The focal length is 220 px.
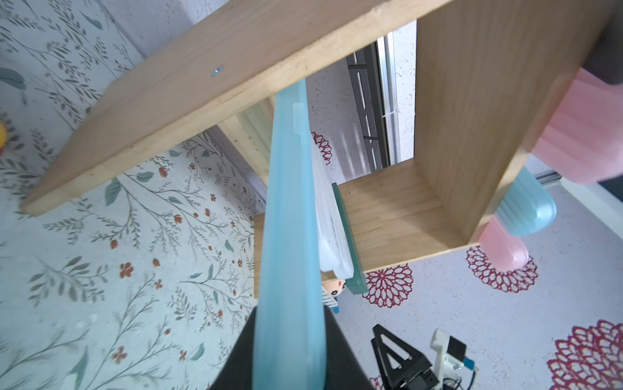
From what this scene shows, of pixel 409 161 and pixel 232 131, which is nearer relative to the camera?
pixel 232 131

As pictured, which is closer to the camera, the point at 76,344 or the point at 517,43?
the point at 517,43

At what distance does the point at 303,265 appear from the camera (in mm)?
76

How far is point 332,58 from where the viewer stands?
120mm

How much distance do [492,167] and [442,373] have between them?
34.7 centimetres

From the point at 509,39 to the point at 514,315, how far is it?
809mm

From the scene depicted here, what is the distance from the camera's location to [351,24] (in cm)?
11.0

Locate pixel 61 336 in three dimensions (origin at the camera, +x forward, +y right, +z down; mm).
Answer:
(184, -199, 114)

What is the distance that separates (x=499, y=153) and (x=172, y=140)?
294 millimetres

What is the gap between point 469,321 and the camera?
2.211 feet

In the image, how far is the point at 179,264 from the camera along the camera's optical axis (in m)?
0.32

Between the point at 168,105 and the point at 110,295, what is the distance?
0.20 meters

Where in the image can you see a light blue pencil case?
[289, 236]

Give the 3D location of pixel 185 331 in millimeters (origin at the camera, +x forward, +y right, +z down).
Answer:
(294, -149, 174)

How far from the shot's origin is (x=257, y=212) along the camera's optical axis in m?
0.58

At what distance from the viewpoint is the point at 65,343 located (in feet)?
0.61

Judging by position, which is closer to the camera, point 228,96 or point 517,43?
point 228,96

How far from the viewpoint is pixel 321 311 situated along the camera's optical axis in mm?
70
